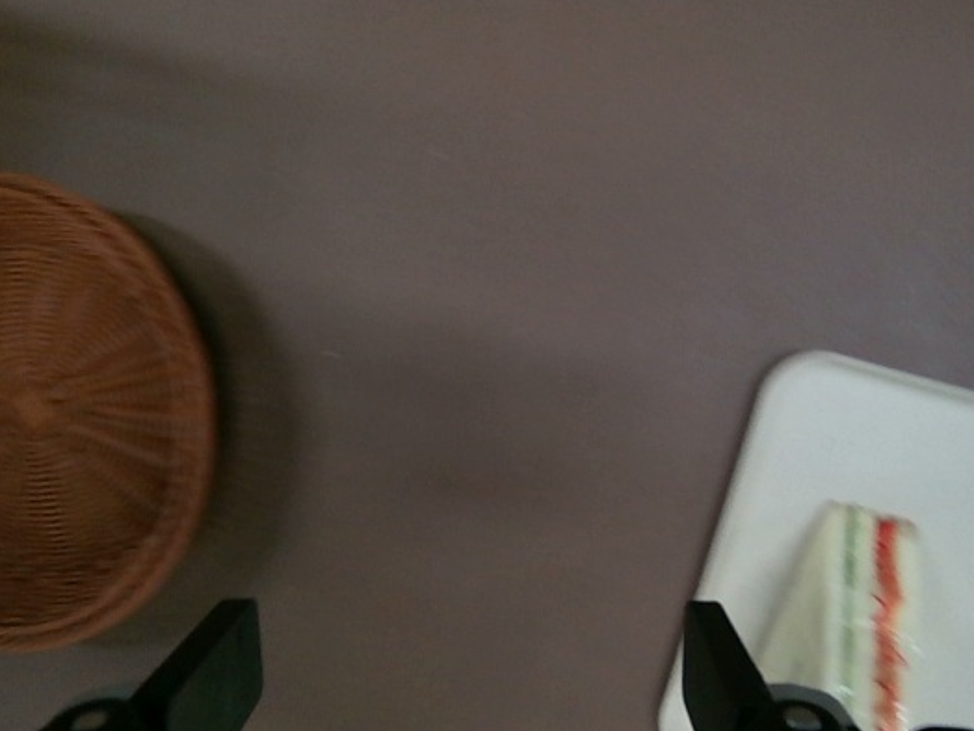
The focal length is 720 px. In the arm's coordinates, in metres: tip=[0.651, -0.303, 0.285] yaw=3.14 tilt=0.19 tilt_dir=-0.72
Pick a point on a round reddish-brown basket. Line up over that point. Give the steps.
Round reddish-brown basket: pixel (73, 412)
Where the gripper would land: (576, 446)
Offset right in the picture ≈ -0.328 m
Offset up in the picture ≈ 0.022 m
Picture right, in the arm's axes = (cos(yaw), sin(yaw)) = (cos(3.14), sin(3.14)) = (-1.000, 0.002)
Picture up, in the arm's axes = (-sin(yaw), cos(yaw)) = (-0.002, -1.000)
Move = offset right * picture right + offset up * picture up = -0.328 * (-1.000, 0.002) + 0.022 * (-0.002, -1.000) = (0.328, -0.023) m
Target = tip + move = (0.651, -0.303) + (0.328, -0.023) = (0.979, -0.326) m
Distance to move = sqrt(0.328^2 + (-0.023)^2) = 0.329 m
Lined up already (within 0.02 m)? 0.329 >= 0.02, so no
